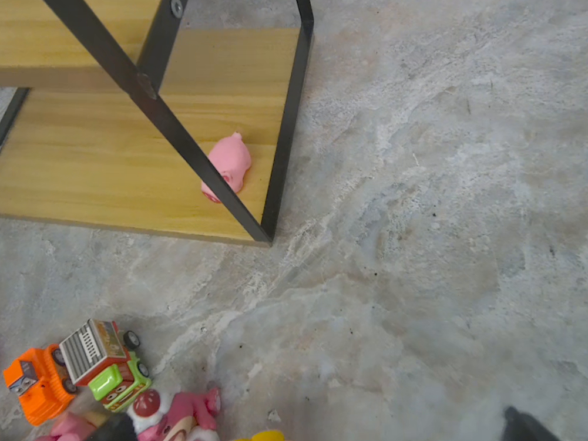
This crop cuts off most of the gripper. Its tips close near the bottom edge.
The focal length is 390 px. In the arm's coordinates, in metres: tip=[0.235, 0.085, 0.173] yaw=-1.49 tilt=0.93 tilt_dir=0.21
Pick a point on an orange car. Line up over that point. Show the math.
Orange car: pixel (42, 387)
Where the gripper would land: (364, 422)
Error right in the picture ≈ -0.210 m
Error up in the picture ≈ 0.021 m
Picture right, in the arm's axes = (cos(yaw), sin(yaw)) = (cos(-1.49), sin(-1.49)) = (0.081, -0.997)
Picture up, in the arm's axes = (-sin(yaw), cos(yaw)) = (0.997, 0.081)
Move = error right × picture right + error up × picture up = -0.210 × (0.081, -0.997) + 0.021 × (0.997, 0.081) = (0.004, 0.211) m
Goal = tip + move = (0.235, 0.085) + (0.004, 0.211) = (0.239, 0.296) m
Distance to move = √(0.004² + 0.211²) = 0.211 m
Lined up before the move (within 0.02 m)? 0.211 ≥ 0.02, so no
